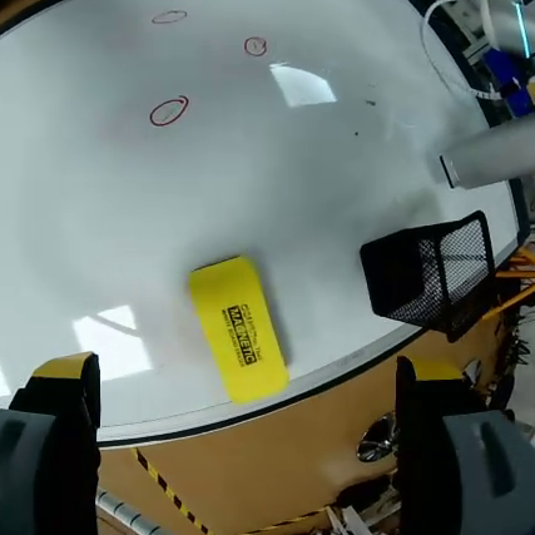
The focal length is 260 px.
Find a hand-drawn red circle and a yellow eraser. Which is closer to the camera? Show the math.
Hand-drawn red circle: at (171, 110), depth: about 21.0 cm
Yellow eraser: at (226, 290), depth: about 18.1 cm
Depths: 18.1 < 21.0
Closer to the camera: yellow eraser
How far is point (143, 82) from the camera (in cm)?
20.7
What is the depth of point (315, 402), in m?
1.017
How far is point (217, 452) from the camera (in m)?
0.928
